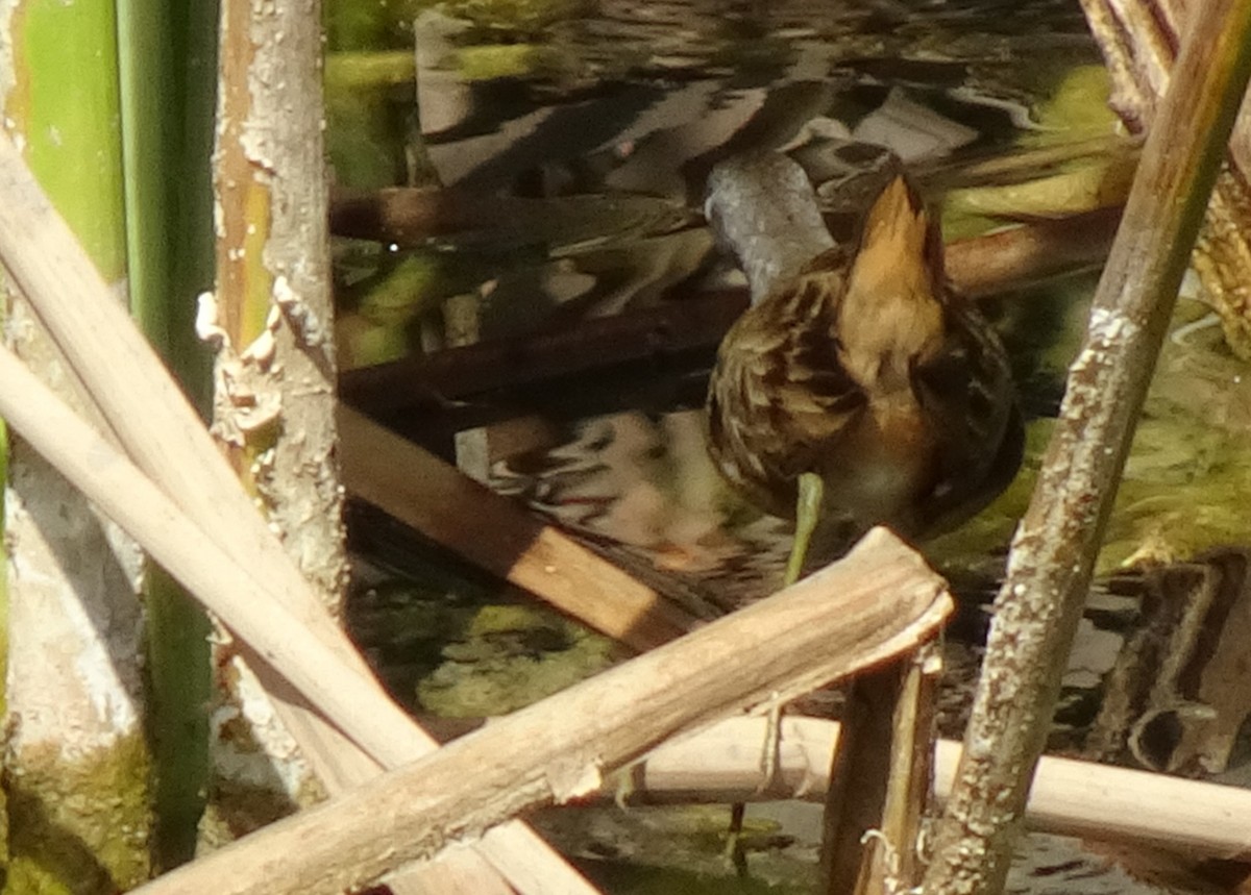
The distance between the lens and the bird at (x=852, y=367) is 81.6cm.
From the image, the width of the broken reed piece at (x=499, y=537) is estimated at 1.9cm.
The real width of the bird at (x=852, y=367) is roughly 8.0cm.
